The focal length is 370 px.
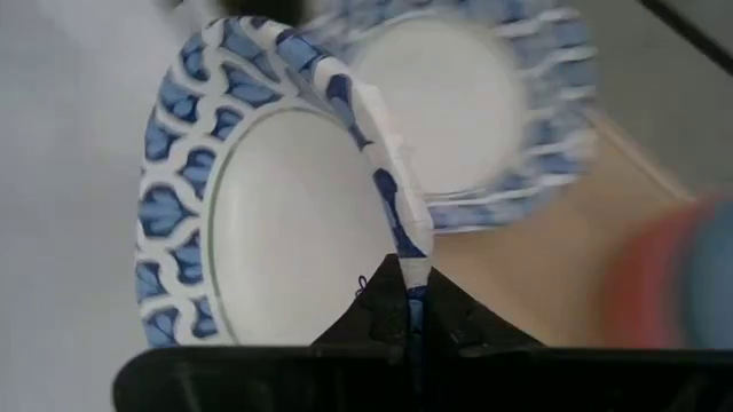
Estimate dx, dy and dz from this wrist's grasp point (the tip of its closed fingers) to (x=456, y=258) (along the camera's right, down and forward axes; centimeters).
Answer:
(5.7, 2.1, 17.4)

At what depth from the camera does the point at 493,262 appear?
28.4cm

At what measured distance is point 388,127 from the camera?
0.097m

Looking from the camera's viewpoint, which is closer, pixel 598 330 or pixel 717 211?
pixel 717 211

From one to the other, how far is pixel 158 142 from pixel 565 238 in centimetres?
28.9

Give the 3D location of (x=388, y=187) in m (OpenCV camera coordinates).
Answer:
(0.005, -0.005, 0.094)

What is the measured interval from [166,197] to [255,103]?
67 mm

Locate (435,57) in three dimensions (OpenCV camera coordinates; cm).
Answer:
(4.9, -10.9, 26.9)

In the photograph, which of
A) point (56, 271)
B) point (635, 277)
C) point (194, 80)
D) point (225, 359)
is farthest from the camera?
point (56, 271)

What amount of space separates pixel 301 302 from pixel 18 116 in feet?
1.144

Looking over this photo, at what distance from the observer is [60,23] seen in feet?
1.157

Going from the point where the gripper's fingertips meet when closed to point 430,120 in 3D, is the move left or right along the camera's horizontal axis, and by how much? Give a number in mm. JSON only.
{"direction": "right", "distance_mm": 34}

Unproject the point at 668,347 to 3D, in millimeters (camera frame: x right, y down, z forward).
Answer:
(159, 74, 193)

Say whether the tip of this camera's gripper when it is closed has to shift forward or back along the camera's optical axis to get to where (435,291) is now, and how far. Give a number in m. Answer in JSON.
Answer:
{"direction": "back", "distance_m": 0.029}

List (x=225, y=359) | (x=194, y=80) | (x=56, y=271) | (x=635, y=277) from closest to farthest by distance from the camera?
(x=225, y=359), (x=194, y=80), (x=635, y=277), (x=56, y=271)

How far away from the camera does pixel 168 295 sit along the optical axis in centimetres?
18.0

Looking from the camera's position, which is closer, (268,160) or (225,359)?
(225,359)

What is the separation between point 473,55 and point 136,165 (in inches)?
11.80

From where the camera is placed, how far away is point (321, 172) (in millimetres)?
162

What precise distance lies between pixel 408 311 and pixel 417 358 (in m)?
0.015

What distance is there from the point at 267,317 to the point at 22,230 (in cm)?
27.5

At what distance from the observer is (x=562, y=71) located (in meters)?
0.243

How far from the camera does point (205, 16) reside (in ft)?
1.209

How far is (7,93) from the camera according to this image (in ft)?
1.091

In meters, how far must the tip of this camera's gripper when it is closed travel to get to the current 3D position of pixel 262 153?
0.101

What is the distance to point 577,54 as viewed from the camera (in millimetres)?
238
